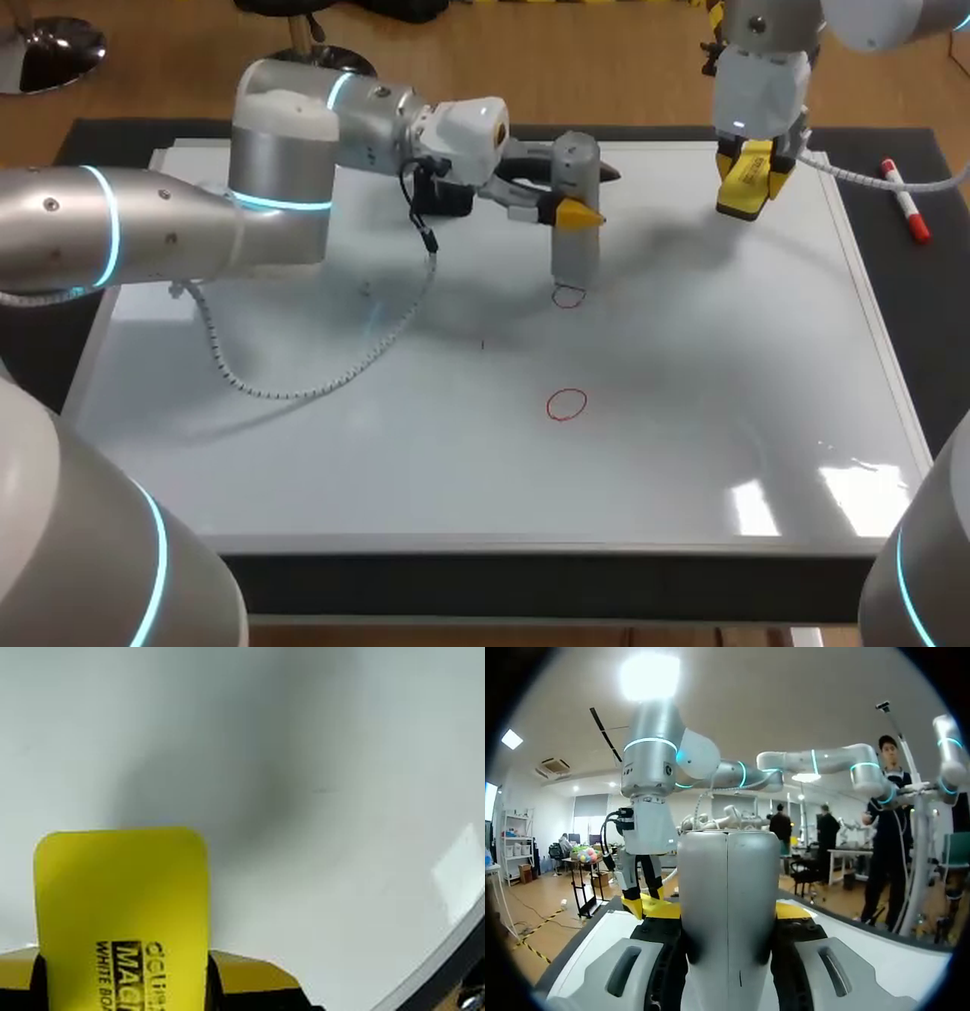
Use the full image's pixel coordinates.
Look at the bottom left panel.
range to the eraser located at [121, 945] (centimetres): 9
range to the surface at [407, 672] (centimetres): 22
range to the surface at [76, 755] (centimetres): 17
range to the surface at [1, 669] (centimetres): 16
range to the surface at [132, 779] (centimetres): 18
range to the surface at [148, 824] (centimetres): 18
